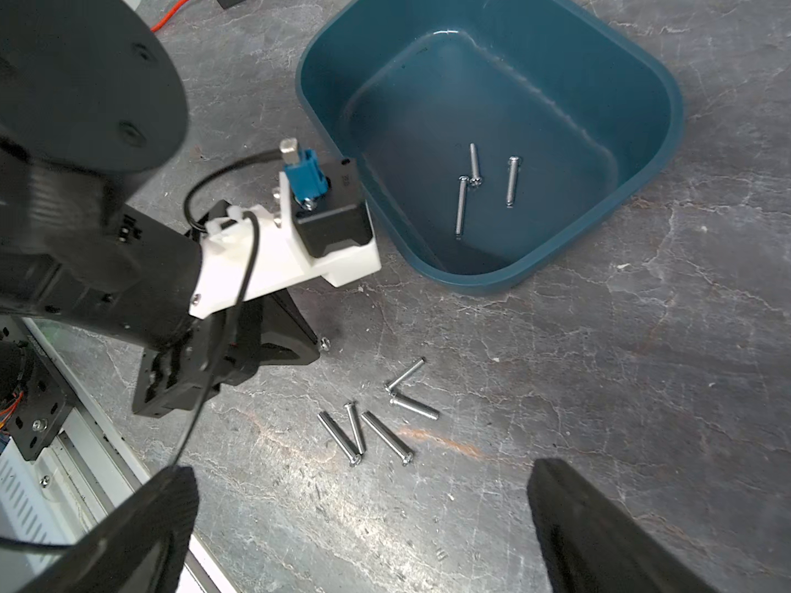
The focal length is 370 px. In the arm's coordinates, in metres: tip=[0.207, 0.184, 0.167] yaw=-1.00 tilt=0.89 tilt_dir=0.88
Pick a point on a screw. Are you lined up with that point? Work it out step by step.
Screw: pixel (372, 420)
Going straight down, the gripper lands at: (451, 460)
Error right in the image: about -0.053 m
Error up in the image: about 0.022 m
Image right, in the arm's axes = (cos(yaw), sin(yaw)) = (cos(-1.00), sin(-1.00)) = (0.540, -0.841)
Image up, in the arm's axes = (-sin(yaw), cos(yaw)) = (0.841, 0.540)
Move = error right * image right + error up * image up = -0.053 * (0.540, -0.841) + 0.022 * (0.841, 0.540) = (-0.010, 0.056) m
Target = tip + move = (0.207, 0.184) + (-0.010, 0.056) = (0.197, 0.240) m
Distance to move = sqrt((-0.010)^2 + 0.056^2) = 0.057 m
Lined up (within 0.02 m)? 0.057 >= 0.02, so no
